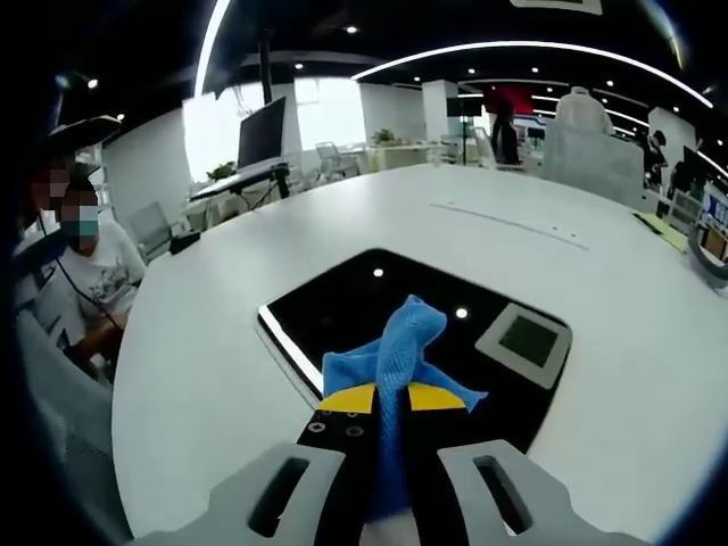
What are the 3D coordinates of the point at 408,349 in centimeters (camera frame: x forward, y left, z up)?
(11.5, -1.5, -3.5)

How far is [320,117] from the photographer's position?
4.20m

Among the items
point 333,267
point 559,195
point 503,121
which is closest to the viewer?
point 333,267

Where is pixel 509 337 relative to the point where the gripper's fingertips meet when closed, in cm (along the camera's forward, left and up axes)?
(2.0, -8.0, 1.5)

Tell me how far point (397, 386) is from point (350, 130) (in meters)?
5.81

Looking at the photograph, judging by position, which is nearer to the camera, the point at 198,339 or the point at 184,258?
the point at 198,339

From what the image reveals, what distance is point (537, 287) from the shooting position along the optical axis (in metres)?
0.20

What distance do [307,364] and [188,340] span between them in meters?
0.15

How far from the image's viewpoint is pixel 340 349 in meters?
0.16

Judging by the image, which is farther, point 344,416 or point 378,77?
point 378,77

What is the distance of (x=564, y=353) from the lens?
12.4 centimetres

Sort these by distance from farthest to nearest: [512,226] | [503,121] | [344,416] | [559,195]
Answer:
[503,121]
[559,195]
[512,226]
[344,416]

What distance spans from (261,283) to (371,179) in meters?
0.62

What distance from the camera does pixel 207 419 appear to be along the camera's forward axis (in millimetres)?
113

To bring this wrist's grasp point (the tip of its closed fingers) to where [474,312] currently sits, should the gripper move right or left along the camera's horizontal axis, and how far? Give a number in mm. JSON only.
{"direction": "right", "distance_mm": 63}

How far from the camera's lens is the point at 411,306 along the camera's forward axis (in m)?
0.14

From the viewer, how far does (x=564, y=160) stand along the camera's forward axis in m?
0.64

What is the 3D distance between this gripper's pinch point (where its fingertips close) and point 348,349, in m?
0.04

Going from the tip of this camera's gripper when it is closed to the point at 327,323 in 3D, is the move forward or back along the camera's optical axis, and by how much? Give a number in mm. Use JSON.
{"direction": "forward", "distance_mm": 56}

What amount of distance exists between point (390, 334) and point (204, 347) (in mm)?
179

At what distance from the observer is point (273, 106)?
606mm

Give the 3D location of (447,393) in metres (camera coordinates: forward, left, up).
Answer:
(0.090, -0.029, -0.048)

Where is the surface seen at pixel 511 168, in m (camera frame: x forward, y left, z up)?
(1.702, -1.149, 0.962)

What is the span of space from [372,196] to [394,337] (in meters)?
0.47

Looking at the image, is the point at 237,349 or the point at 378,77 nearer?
the point at 237,349

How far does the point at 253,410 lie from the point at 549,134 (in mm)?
1133

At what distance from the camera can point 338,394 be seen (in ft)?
0.31
